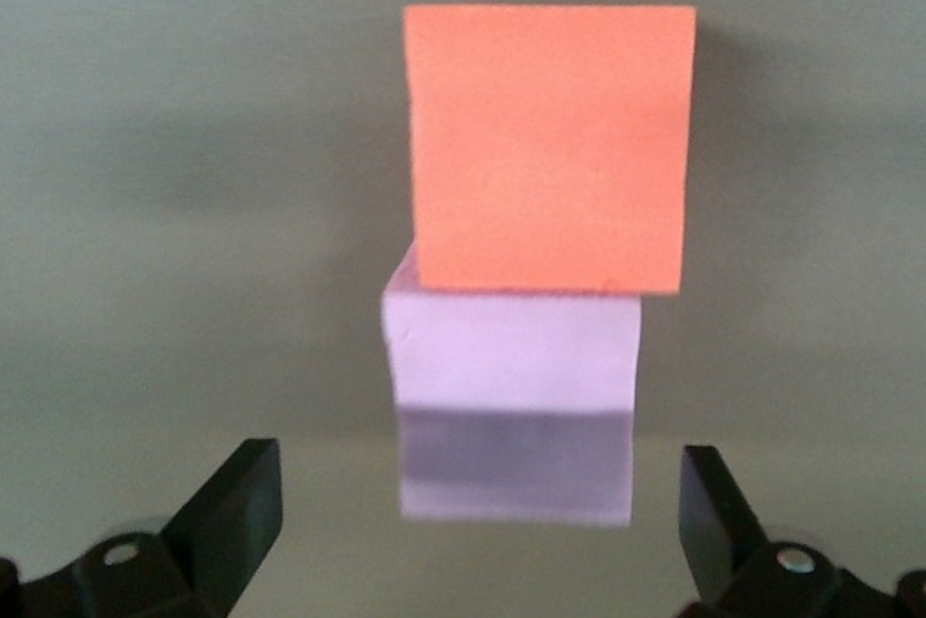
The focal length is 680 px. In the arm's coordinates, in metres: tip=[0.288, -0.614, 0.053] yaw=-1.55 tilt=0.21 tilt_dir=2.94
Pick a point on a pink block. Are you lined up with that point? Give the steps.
Pink block: at (511, 397)
Going straight down, the gripper lands at: (482, 472)
Gap right in the image ≈ 0.007 m
Gap up in the image ≈ 0.022 m
Image right, in the arm's axes = (cos(yaw), sin(yaw)) = (cos(-1.55), sin(-1.55)) = (0.021, -1.000)
Image up, in the arm's axes = (-sin(yaw), cos(yaw)) = (1.000, 0.021)
Move = gap right × image right + gap up × image up = 0.007 × (0.021, -1.000) + 0.022 × (1.000, 0.021) = (0.022, -0.007) m
New position = tip + move = (0.288, -0.614) + (0.022, -0.007) = (0.310, -0.621) m
Distance to move = √(0.022² + (-0.007)²) = 0.023 m
Lined up (within 0.02 m)? 0.023 ≥ 0.02, so no
